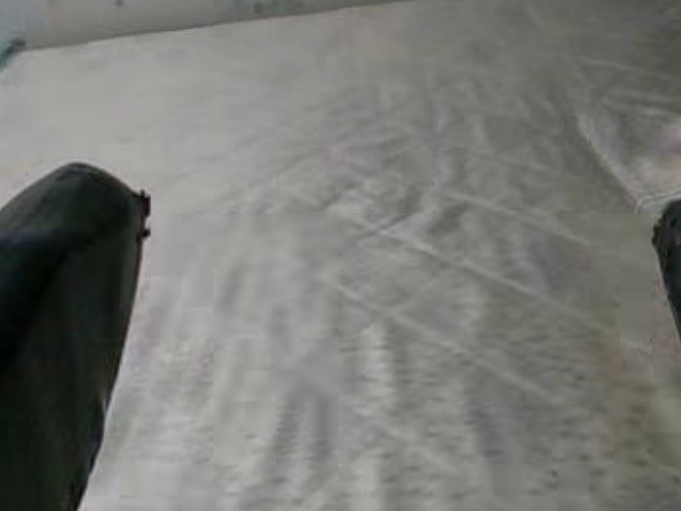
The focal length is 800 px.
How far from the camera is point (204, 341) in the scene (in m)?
0.72

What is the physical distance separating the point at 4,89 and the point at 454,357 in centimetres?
99.8

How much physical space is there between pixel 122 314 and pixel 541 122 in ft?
3.05

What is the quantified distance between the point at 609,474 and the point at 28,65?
1.23 meters

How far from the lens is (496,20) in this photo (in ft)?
4.13

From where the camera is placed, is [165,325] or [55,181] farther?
[165,325]

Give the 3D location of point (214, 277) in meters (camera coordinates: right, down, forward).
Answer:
(-0.126, 0.020, 0.797)

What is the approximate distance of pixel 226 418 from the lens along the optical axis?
0.64 m

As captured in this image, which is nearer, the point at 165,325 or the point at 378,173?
the point at 165,325

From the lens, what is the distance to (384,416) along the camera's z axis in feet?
2.05

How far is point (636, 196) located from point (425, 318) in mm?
279

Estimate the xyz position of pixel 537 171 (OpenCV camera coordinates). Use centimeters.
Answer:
(21.6, -9.4, 87.9)

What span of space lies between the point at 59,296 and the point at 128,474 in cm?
57.4

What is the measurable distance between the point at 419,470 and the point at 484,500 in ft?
0.16

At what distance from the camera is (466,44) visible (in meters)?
1.20

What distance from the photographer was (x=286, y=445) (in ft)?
2.01

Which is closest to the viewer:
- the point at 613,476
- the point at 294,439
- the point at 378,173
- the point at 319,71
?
the point at 613,476

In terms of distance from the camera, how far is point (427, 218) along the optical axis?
0.83 meters

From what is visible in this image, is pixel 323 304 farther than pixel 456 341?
Yes

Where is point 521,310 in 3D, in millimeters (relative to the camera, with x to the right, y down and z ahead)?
(155, 46, 699)

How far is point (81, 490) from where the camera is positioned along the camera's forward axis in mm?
86

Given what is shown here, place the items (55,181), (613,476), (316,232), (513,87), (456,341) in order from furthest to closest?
(513,87) > (316,232) > (456,341) > (613,476) > (55,181)

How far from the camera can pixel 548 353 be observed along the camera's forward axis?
0.65 meters
